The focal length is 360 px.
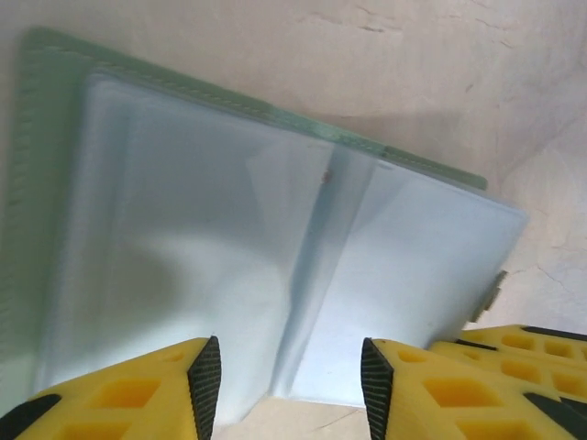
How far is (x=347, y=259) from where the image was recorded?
0.12m

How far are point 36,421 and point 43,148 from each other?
0.06 m

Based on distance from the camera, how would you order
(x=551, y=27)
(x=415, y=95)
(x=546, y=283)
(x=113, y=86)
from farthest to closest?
1. (x=546, y=283)
2. (x=551, y=27)
3. (x=415, y=95)
4. (x=113, y=86)

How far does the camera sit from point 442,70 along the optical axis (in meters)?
0.13

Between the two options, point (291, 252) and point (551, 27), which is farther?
point (551, 27)

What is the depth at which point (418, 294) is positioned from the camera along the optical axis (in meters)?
0.12

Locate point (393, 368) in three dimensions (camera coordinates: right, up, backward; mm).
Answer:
(21, -30, -72)

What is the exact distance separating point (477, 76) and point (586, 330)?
0.35 metres

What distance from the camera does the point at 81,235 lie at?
0.301ft

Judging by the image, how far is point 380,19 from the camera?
0.11 meters

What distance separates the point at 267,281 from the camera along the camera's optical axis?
117mm

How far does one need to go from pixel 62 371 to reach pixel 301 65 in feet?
0.37

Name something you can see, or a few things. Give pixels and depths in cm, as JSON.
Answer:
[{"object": "sleeve", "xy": [184, 238], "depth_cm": 10.0}]

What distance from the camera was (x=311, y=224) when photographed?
11.6cm

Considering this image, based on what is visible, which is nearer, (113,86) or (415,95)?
(113,86)

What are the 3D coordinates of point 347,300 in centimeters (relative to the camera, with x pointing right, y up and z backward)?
(2.0, -2.7, -12.4)

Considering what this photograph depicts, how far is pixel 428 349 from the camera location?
13.1 cm
